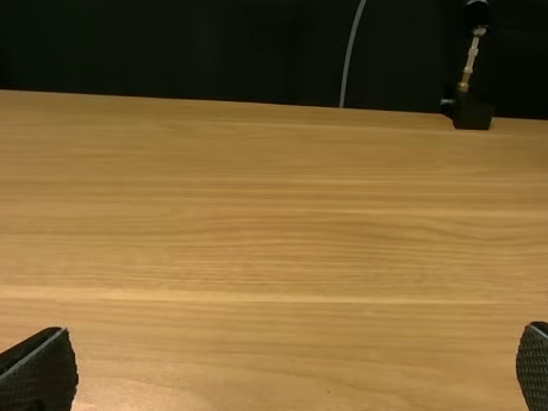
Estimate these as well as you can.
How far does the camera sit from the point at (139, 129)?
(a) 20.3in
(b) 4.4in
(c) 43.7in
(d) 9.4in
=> (a)
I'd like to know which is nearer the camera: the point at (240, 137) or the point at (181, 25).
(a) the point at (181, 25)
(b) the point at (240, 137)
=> (b)
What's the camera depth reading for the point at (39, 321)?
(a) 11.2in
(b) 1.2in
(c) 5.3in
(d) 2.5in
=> (a)
